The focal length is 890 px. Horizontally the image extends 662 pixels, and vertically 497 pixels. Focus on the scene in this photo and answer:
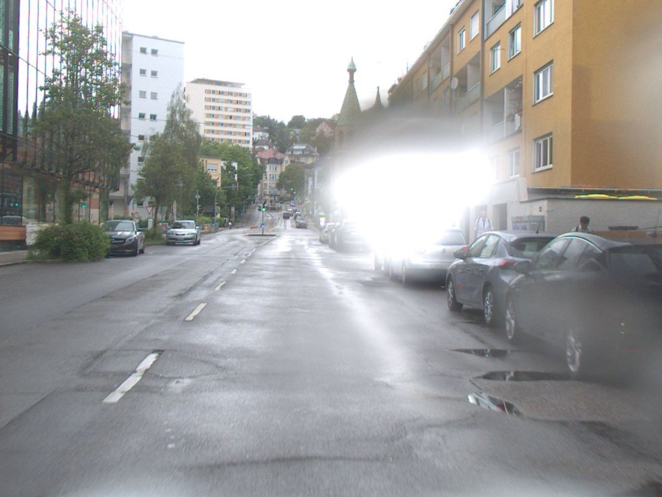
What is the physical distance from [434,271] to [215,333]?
10670 mm

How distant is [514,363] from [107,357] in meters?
4.41

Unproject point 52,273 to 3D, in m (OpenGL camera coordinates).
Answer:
(-6.90, -0.60, -21.96)

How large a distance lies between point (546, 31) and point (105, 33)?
17.9 m

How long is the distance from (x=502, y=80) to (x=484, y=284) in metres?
32.5

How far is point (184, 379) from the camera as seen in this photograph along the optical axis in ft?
27.9

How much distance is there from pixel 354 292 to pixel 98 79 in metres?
17.6

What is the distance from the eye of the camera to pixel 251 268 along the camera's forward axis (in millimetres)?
24864

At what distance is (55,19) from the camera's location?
32.5 m

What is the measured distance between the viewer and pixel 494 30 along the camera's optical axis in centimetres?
4706

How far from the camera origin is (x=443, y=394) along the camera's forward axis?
8.21m

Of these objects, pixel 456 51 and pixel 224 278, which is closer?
pixel 224 278

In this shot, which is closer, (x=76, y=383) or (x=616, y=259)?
(x=76, y=383)

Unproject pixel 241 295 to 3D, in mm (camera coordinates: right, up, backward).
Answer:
(-1690, -848, -16897)

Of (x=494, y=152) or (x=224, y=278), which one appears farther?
(x=494, y=152)

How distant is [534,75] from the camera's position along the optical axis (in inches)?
1528

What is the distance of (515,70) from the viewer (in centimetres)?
4253

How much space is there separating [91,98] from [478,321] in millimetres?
21682

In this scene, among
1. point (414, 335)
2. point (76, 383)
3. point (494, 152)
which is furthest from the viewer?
point (494, 152)

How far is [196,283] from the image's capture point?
63.6ft

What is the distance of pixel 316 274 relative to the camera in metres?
23.5

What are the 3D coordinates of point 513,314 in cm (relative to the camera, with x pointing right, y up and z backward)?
(245, -84, -1200)

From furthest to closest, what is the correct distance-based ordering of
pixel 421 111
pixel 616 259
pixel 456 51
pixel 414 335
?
pixel 421 111, pixel 456 51, pixel 414 335, pixel 616 259
